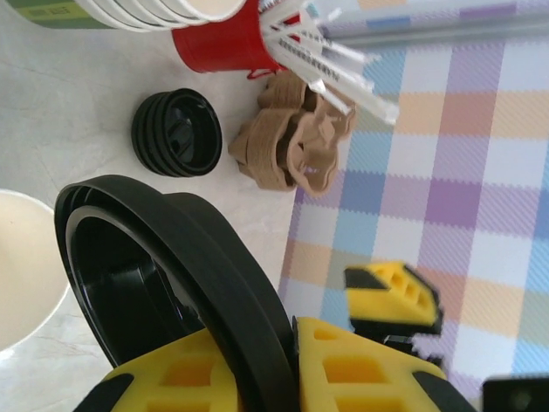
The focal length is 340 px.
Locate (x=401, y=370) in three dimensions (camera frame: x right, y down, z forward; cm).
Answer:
(2.3, 3.0, 6.2)

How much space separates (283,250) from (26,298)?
543mm

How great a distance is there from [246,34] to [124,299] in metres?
0.30

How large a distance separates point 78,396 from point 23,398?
5.7 cm

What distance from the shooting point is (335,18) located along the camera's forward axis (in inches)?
28.59

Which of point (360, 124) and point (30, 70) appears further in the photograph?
point (360, 124)

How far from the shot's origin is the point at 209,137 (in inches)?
15.20

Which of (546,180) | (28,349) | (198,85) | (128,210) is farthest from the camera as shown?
(546,180)

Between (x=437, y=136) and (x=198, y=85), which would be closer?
(x=198, y=85)

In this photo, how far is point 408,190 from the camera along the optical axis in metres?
0.70

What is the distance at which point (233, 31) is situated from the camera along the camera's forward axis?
1.125 ft

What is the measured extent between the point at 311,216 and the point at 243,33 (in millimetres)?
504

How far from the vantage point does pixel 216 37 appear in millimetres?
357

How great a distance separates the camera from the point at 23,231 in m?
0.21

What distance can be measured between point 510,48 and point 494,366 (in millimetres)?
583

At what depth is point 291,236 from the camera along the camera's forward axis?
805mm

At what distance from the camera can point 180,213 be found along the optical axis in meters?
0.06

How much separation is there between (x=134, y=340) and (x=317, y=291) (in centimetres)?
67.6

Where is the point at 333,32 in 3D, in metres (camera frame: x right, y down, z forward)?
(0.134, -0.392, 0.774)

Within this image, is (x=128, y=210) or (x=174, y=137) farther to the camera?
(x=174, y=137)

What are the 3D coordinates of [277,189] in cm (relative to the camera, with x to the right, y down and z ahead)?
(0.5, -2.3, 50.1)

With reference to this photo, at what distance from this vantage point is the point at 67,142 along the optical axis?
296 millimetres

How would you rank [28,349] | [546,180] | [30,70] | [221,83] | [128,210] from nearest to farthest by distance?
1. [128,210]
2. [30,70]
3. [28,349]
4. [221,83]
5. [546,180]
